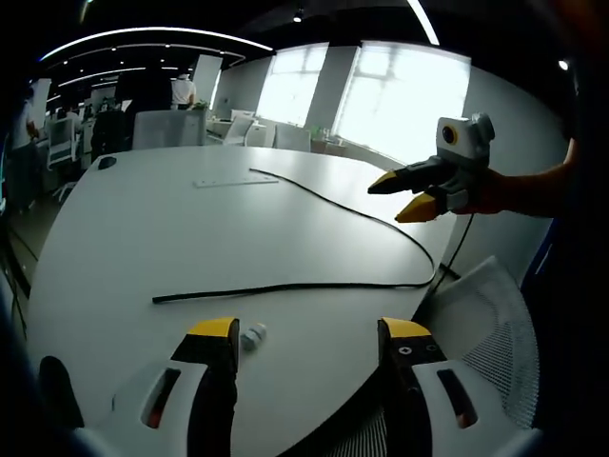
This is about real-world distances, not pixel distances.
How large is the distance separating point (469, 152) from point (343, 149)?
2.778m

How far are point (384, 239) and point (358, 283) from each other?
0.784ft

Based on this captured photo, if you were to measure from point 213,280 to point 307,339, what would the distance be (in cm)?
15.4

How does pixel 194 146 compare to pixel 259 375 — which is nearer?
pixel 259 375

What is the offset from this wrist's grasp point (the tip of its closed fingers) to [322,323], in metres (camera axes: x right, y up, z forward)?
(0.016, -0.066, 0.138)

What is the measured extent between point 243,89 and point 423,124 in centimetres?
524.7

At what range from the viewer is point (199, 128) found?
0.946 m

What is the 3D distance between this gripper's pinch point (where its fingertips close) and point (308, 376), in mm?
122

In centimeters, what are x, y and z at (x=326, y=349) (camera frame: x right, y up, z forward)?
(2.3, -14.7, 21.9)

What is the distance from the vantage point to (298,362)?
0.195 m

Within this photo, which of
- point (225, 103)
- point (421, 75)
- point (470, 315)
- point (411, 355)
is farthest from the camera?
point (225, 103)

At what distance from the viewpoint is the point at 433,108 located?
5.934 ft

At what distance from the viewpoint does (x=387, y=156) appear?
7.851ft

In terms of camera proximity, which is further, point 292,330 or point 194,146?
point 194,146

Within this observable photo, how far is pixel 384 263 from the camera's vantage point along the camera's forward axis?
42.6 cm

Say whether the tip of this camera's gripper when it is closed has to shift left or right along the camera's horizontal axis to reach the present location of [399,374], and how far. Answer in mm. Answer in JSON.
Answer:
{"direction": "right", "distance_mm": 32}

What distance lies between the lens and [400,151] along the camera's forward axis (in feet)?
7.613

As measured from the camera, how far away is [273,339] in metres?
0.214

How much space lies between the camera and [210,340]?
78mm

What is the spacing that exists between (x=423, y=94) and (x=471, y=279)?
269.3 centimetres

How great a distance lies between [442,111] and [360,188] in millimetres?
2028

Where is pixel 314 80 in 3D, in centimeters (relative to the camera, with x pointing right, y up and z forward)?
(12.4, 287.4, 307.0)

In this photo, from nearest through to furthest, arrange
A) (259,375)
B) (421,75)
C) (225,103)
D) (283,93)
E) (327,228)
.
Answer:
(259,375) < (327,228) < (421,75) < (283,93) < (225,103)

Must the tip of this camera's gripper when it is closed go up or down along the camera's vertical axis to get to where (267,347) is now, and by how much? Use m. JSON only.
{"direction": "down", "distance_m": 0.076}

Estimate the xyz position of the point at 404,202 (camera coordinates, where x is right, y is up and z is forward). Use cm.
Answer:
(53.2, 15.8, 101.1)

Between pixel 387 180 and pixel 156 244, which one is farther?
pixel 156 244

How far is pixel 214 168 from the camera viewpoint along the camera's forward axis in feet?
2.200
